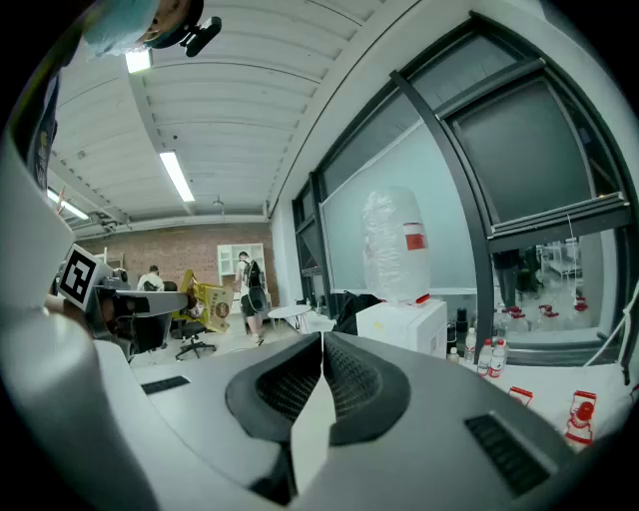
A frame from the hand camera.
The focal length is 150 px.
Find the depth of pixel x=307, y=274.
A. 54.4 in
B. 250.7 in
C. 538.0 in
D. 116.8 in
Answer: D. 116.8 in
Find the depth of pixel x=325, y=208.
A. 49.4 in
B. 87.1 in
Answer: B. 87.1 in
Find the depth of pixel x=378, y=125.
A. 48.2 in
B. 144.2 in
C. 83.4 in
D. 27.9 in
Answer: A. 48.2 in
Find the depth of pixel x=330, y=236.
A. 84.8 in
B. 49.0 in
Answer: A. 84.8 in
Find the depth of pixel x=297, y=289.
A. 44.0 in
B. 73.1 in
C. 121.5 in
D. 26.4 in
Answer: C. 121.5 in
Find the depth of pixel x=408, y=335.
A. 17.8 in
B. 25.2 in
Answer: A. 17.8 in
